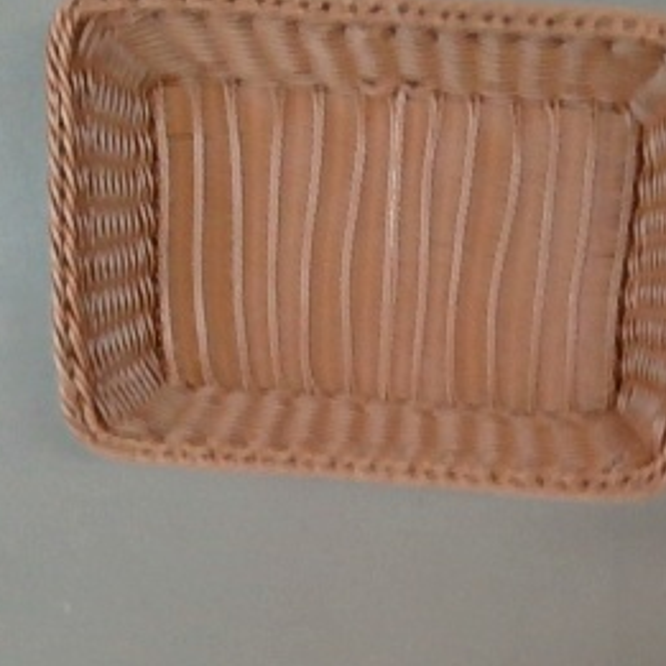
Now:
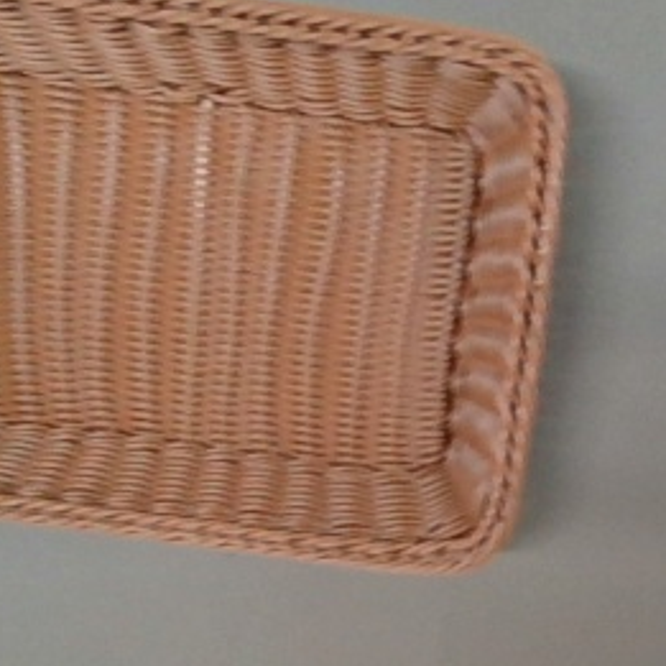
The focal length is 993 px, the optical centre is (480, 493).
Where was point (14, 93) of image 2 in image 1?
[233, 98]
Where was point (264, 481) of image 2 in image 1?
[456, 428]
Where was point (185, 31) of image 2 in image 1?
[392, 32]
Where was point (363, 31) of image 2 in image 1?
[549, 20]
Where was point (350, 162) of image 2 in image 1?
[528, 140]
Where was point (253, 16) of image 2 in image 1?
[454, 13]
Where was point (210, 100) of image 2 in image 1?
[403, 92]
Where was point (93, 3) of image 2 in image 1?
[316, 13]
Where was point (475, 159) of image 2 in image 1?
[639, 131]
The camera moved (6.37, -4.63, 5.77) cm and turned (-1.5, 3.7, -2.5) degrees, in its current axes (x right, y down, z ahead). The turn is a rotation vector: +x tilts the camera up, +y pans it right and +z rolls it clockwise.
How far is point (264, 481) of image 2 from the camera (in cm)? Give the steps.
Same point in image 1: (456, 428)
Lens distortion: small
Corrected for the turn = (456, 428) rotated by (1.5, -3.7, 2.5) degrees = (395, 399)
Shift in x = 395 - 264 = 131 px
Pixels from centre = 395 - 480 = -85 px
Depth = (focal length * move right - pixels from centre * move ahead) / shift = (993 * 6.37 - (-85) * 5.77) / 131 = (6325.41 - (-490.45)) / 131 = 6815.86 / 131 = 52.0 cm
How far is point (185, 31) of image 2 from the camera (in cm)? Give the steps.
Same point in image 1: (392, 32)
Lens distortion: small
Corrected for the turn = (392, 32) rotated by (1.5, -3.7, 2.5) degrees = (347, -8)
Shift in x = 347 - 185 = 162 px
Pixels from centre = 347 - 480 = -133 px
Depth = (focal length * move right - pixels from centre * move ahead) / shift = (993 * 6.37 - (-133) * 5.77) / 162 = (6325.41 - (-767.41)) / 162 = 7092.82 / 162 = 43.8 cm
